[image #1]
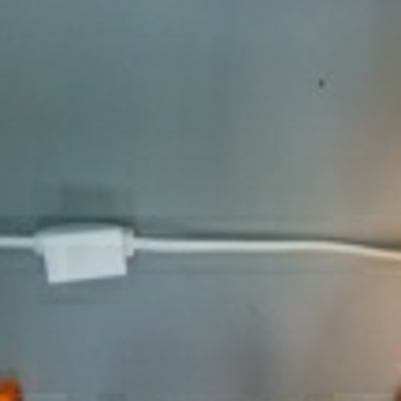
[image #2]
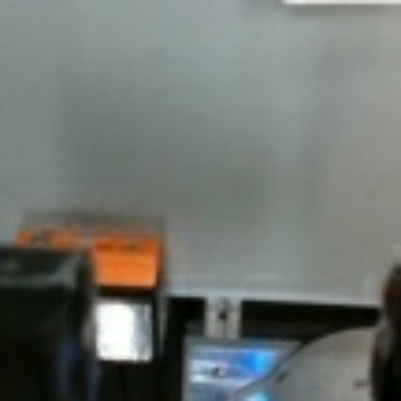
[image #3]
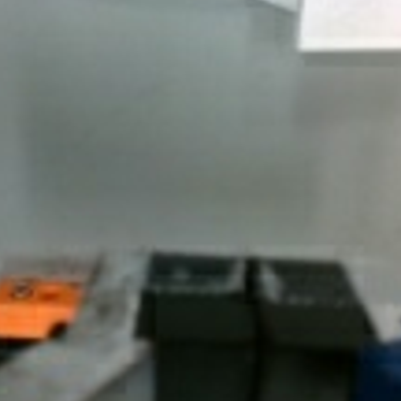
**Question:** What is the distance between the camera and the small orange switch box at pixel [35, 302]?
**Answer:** 0.197m

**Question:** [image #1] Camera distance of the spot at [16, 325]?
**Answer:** 0.369m

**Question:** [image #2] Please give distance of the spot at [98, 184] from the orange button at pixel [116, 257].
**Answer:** 0.029m

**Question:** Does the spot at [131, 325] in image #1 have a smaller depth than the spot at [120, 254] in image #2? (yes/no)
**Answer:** No

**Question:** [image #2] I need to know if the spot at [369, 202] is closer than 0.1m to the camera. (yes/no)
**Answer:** No

